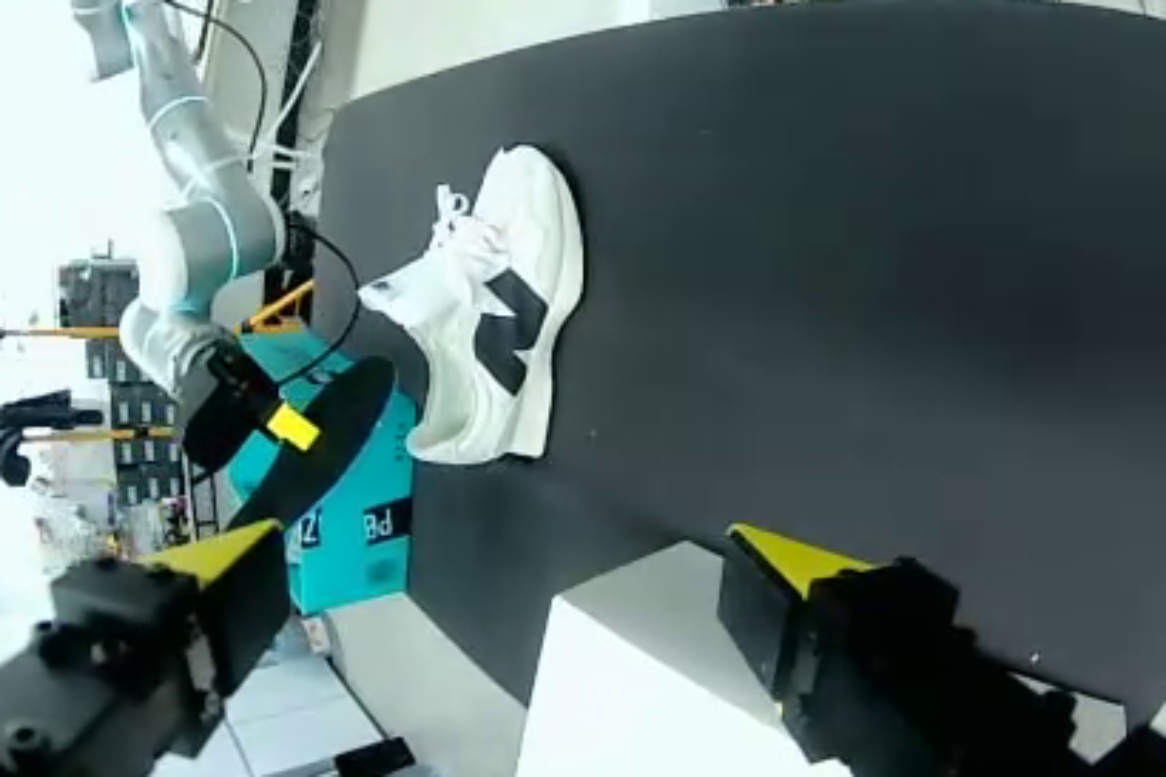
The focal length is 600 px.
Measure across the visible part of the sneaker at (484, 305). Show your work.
Real size ≈ 25.9 cm
Edge pixels: (445, 186), (534, 456)
Size in pixels = sqrt((534 - 445)^2 + (456 - 186)^2) = 284 px
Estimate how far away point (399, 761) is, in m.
2.429
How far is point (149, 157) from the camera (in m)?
2.812
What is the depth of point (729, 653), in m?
0.279
